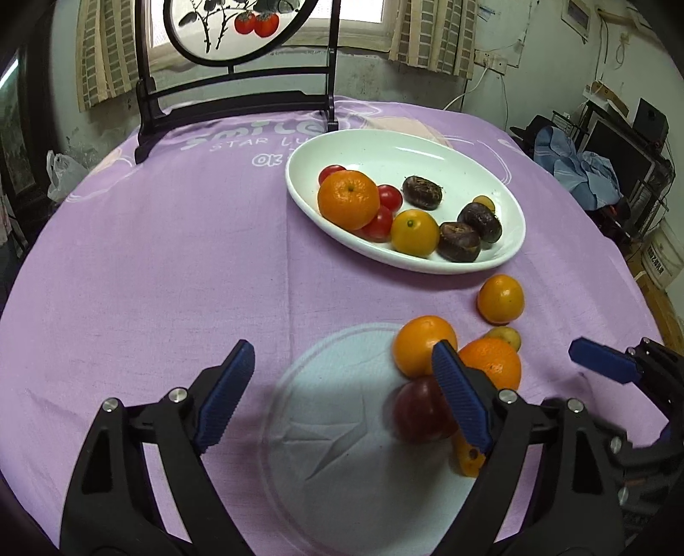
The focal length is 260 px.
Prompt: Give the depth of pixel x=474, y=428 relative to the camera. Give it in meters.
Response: ~0.066 m

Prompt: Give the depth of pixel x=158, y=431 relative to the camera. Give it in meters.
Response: ~0.051 m

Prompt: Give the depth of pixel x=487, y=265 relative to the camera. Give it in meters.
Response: ~0.172 m

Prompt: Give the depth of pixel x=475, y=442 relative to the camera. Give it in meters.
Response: ~0.062 m

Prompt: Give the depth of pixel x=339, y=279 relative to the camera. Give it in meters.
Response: ~0.195 m

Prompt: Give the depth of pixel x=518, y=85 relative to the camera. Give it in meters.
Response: ~0.818 m

